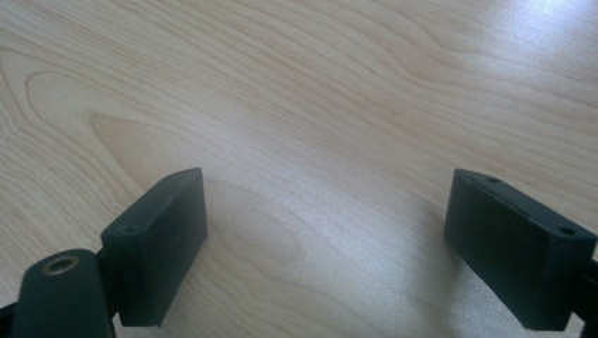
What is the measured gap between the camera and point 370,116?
0.410 ft

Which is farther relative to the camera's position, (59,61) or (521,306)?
(59,61)

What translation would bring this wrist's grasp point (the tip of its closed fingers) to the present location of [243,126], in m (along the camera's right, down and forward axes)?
(-0.031, -0.024, 0.010)

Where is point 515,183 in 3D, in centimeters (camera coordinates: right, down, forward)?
(7.9, 0.6, 11.1)

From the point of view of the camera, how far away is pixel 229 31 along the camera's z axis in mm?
149

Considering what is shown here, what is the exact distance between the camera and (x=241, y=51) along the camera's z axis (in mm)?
143

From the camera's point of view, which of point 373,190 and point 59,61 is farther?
point 59,61

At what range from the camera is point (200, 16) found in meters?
0.15

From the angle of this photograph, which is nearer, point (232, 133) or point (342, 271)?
point (342, 271)

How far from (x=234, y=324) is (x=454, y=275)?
0.07m

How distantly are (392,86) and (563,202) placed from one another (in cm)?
7.5

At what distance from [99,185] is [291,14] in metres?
0.12

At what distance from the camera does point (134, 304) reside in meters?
0.06

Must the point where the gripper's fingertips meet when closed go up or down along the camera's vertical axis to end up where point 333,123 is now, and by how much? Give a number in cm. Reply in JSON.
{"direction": "up", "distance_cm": 2.5}

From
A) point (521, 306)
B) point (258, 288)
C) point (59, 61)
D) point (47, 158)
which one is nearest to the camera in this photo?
point (521, 306)

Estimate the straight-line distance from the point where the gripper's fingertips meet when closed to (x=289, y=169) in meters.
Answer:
0.01

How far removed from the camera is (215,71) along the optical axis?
137 millimetres

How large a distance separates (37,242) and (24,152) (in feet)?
0.13

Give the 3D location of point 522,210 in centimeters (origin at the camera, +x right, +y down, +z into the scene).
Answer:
(4.7, 0.9, 6.4)

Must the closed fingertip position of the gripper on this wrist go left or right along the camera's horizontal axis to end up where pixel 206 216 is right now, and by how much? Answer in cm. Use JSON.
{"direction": "left", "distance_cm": 4.0}

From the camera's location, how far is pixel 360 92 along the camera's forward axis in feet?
0.43

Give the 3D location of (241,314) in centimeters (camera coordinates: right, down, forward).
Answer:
(-1.7, 4.3, 9.1)

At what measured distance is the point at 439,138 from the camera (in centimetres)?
12.0

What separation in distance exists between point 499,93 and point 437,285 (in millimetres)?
89

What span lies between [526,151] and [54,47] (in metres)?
0.21

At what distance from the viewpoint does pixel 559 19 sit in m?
0.15

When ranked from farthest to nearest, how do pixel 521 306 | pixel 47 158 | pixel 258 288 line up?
pixel 47 158, pixel 258 288, pixel 521 306
